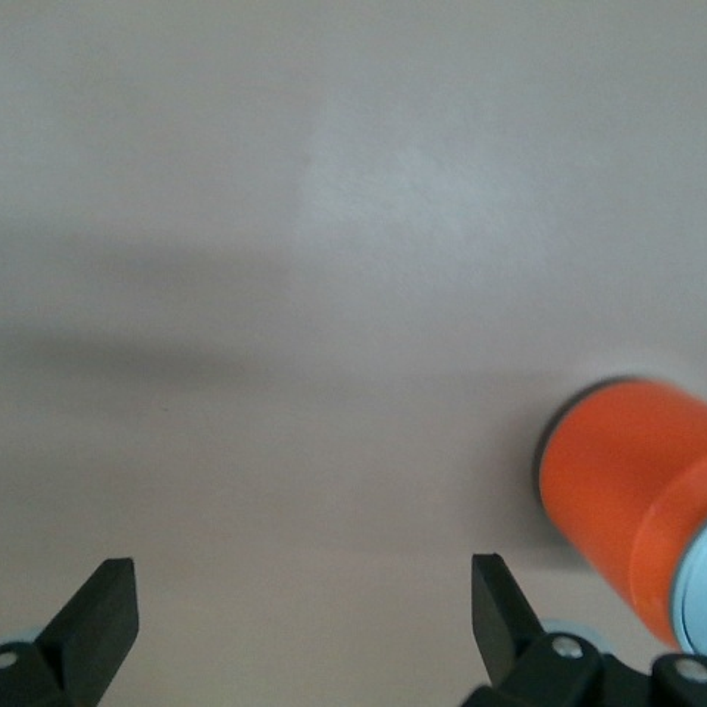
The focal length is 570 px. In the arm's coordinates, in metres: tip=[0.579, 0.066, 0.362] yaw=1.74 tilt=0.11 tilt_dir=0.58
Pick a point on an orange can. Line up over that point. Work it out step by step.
Orange can: pixel (684, 500)
Spot straight below the gripper: (308, 334)
Error right in the image: about 0.252 m
Error up in the image: about -0.088 m
Image right, in the arm's axes = (cos(yaw), sin(yaw)) = (cos(1.74), sin(1.74)) = (-0.168, 0.986)
Image up, in the arm's axes = (-sin(yaw), cos(yaw)) = (-0.986, -0.168)
Move = error right * image right + error up * image up = 0.252 * (-0.168, 0.986) + (-0.088) * (-0.986, -0.168) = (0.044, 0.263) m
New position = tip + move = (0.579, 0.066) + (0.044, 0.263) = (0.623, 0.329) m
Length of the move = sqrt(0.044^2 + 0.263^2) = 0.267 m
Lined up already (within 0.02 m)? 0.267 >= 0.02, so no
